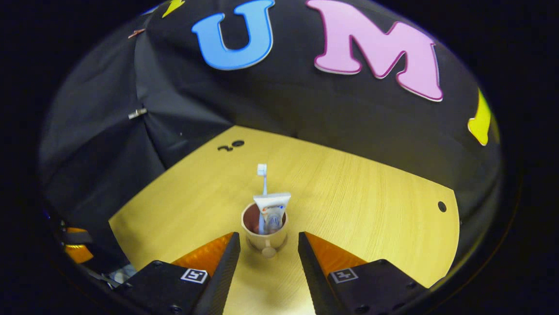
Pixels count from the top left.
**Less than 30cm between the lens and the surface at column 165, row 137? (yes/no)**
no

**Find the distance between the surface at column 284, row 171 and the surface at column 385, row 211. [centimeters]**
approx. 34.5cm

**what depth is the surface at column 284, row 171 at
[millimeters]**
approx. 489mm

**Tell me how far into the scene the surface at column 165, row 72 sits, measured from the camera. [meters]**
approx. 0.481m

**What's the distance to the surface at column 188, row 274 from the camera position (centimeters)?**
approx. 5.4cm

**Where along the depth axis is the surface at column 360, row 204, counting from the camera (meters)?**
approx. 0.375m

